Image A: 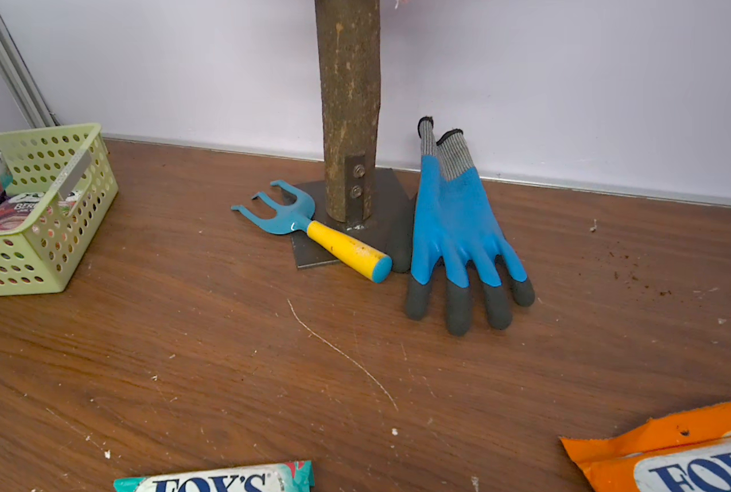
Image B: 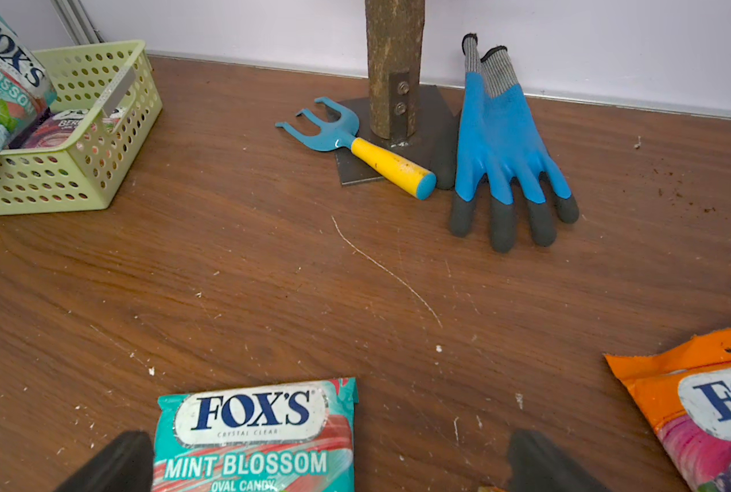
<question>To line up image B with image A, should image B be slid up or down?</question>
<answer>down</answer>
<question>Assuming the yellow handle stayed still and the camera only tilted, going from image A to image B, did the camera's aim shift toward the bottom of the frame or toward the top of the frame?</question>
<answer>toward the bottom of the frame</answer>
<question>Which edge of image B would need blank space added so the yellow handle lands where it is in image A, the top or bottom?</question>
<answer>top</answer>
